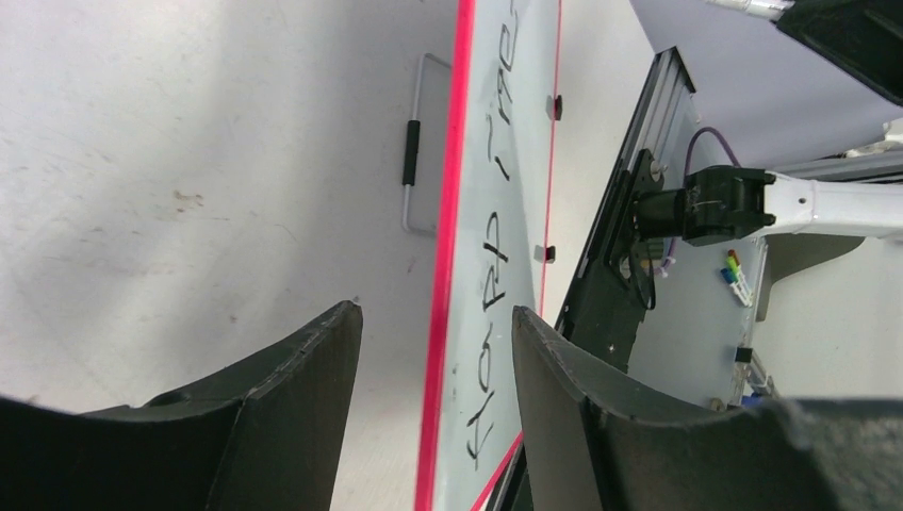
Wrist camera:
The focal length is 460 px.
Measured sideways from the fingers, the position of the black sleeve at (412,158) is 3cm left.
